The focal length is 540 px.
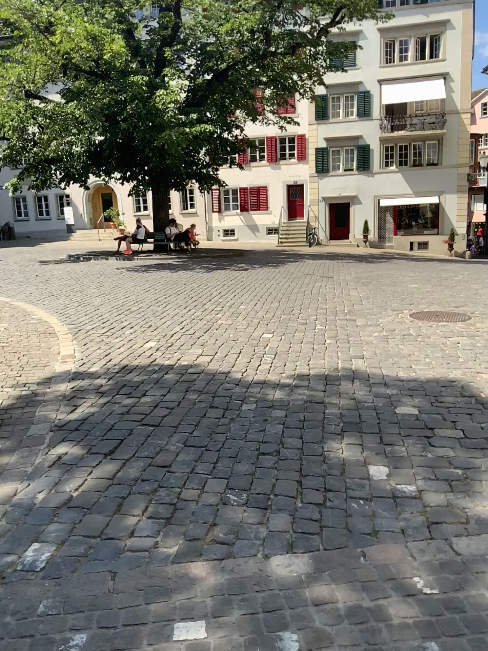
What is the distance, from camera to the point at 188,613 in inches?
80.0

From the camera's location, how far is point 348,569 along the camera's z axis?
228 cm

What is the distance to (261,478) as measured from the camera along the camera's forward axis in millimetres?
3104

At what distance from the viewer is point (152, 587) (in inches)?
86.3

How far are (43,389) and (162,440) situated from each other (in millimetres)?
1699

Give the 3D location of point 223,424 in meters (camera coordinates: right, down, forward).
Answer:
(-0.15, 0.72, 3.87)

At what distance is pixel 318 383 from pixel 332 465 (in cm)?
148

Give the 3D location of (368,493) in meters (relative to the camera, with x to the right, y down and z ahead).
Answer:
(0.66, 0.91, 2.91)

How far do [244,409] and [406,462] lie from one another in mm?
1346

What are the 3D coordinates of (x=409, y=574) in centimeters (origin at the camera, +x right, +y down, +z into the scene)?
(68, 103, 223)

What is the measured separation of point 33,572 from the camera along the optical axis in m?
2.33

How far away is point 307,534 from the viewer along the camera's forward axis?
256cm

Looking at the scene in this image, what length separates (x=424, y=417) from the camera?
12.9 feet

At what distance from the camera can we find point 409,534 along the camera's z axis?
2.54 meters

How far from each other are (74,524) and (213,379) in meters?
2.33

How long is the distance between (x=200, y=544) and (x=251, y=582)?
0.36 meters

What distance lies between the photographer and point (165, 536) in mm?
2557
